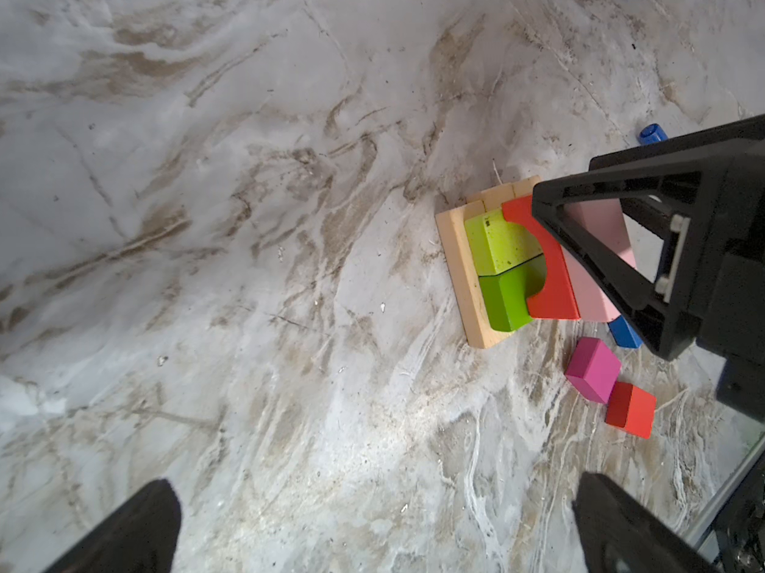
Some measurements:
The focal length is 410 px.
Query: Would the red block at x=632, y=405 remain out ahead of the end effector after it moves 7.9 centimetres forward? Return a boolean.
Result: True
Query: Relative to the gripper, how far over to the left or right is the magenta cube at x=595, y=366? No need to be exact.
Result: That's 14 centimetres right.
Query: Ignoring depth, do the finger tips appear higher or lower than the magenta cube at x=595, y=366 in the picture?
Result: The finger tips are lower in the picture.
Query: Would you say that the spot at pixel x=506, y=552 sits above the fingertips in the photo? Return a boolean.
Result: False.
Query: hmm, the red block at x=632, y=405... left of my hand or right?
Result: Hmm, right.
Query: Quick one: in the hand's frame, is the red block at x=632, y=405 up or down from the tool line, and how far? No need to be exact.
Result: It's 12 centimetres down.
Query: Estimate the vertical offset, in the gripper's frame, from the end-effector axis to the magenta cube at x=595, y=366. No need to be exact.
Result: Go 9 centimetres down.
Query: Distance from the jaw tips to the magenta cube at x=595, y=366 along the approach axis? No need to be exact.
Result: Approximately 15 centimetres.
